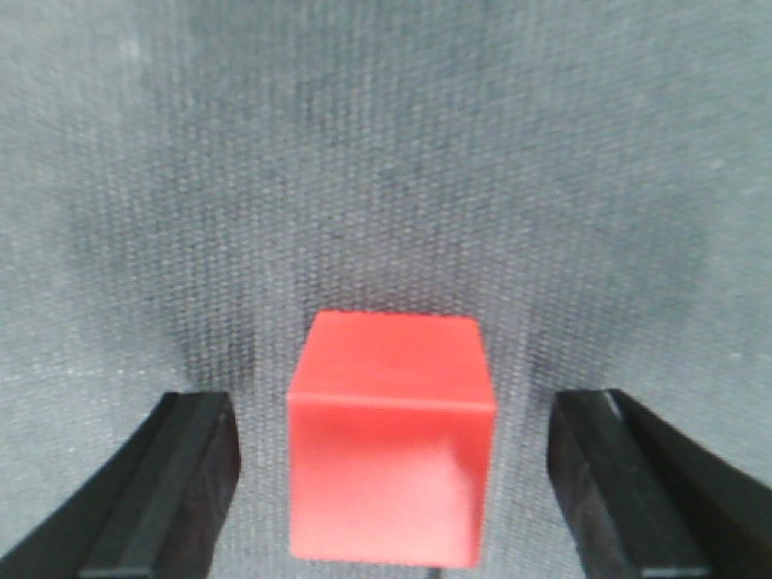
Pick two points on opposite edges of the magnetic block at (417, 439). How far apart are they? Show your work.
Physical size ≈ 3.3 cm
Edge pixels: (290, 432), (490, 444)
Apparent size = sqrt((490 - 290)^2 + (444 - 432)^2) = 200 px
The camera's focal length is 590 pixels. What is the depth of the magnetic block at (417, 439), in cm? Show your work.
Distance from the camera = focal length * physical size / apparent size = 590 * 3.3 / 200 = 9.7 cm
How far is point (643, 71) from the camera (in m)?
0.108
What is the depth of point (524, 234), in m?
0.120
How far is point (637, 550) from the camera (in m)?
0.075
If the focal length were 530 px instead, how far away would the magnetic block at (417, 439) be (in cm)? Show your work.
Distance from the camera = focal length * physical size / apparent size = 530 * 3.3 / 200 = 8.7 cm
